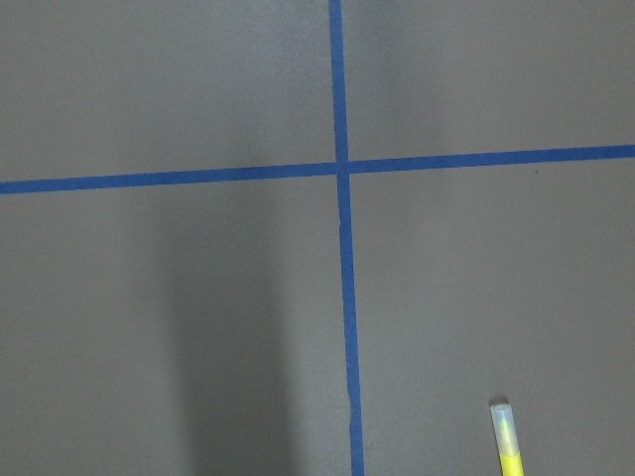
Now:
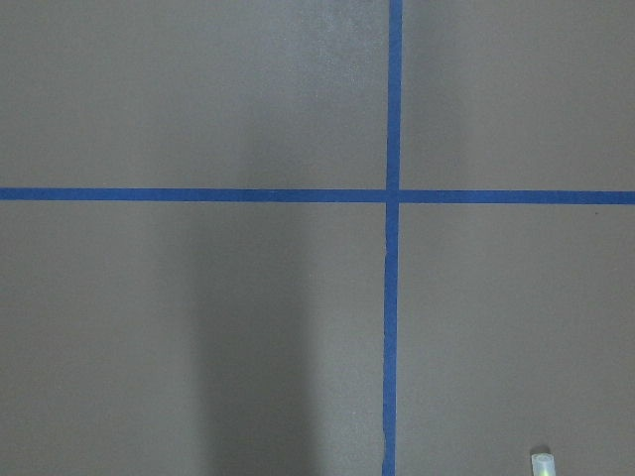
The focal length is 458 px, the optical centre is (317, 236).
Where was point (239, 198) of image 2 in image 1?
[196, 180]
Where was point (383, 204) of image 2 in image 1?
[334, 176]
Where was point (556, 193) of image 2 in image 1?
[497, 155]
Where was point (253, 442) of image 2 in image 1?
[225, 414]
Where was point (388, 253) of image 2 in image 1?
[342, 223]
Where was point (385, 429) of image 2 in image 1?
[350, 392]
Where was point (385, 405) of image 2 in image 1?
[349, 368]
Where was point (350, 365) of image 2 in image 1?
[313, 333]
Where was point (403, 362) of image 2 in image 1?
[363, 326]
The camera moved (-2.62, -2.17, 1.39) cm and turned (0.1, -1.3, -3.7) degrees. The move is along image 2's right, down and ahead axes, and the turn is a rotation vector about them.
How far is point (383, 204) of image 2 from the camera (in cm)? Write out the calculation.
Same point in image 1: (334, 176)
Lens distortion: small
Without the rotation = (334, 176) rotated by (-0.1, 1.3, 3.7) degrees = (348, 178)
Disparity in x = 348 − 383 = -35 px
Pixels from centre = 348 − 317 = 31 px
Depth = (focal length × move right − pixels from centre × move ahead) / disparity = (458 × (-2.62) − 31 × 1.39) / (-35) = (-1199.96 − 43.09) / (-35) = -1243.05 / (-35) = 35.5 cm
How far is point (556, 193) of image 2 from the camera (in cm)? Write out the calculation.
Same point in image 1: (497, 155)
Lens distortion: small
Without the rotation = (497, 155) rotated by (-0.1, 1.3, 3.7) degrees = (514, 167)
Disparity in x = 514 − 556 = -42 px
Pixels from centre = 514 − 317 = 197 px
Depth = (focal length × move right − pixels from centre × move ahead) / disparity = (458 × (-2.62) − 197 × 1.39) / (-42) = (-1199.96 − 273.83) / (-42) = -1473.79 / (-42) = 35.1 cm
